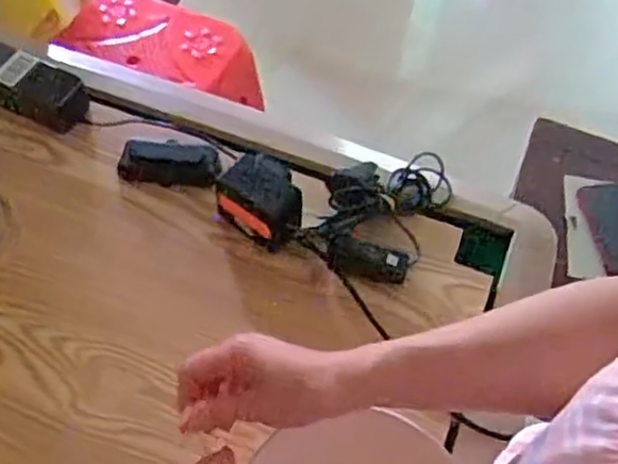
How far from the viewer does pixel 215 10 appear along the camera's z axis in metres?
2.567

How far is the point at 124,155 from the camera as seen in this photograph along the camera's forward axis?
798mm

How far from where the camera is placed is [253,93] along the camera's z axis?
120.5 centimetres

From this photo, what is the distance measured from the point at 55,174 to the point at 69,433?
11.58 inches

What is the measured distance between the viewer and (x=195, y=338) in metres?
0.712

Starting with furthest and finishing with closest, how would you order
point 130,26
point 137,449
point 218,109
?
point 130,26 → point 218,109 → point 137,449

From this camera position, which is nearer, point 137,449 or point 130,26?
point 137,449

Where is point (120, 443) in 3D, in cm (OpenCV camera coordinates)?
(-16.4, 18.3, 65.4)

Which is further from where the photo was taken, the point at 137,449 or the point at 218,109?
the point at 218,109

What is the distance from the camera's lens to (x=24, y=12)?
1.248 meters

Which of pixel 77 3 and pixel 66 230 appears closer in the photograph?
pixel 66 230

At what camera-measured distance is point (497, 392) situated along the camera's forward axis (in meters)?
0.506

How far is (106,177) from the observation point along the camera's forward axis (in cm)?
80.6

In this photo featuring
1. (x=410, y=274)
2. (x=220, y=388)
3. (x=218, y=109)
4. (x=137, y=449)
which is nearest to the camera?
(x=220, y=388)

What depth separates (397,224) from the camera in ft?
2.549

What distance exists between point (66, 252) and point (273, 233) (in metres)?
0.210

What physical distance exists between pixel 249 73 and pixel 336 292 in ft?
1.851

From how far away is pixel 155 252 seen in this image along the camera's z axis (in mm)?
750

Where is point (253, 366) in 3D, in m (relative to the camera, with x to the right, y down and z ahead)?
(-0.038, 0.090, 0.509)

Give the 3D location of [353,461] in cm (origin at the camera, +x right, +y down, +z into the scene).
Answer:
(3.9, 20.8, 69.9)

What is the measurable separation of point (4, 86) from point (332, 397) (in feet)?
1.797

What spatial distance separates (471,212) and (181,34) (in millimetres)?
588

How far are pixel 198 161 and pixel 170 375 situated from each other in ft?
0.777
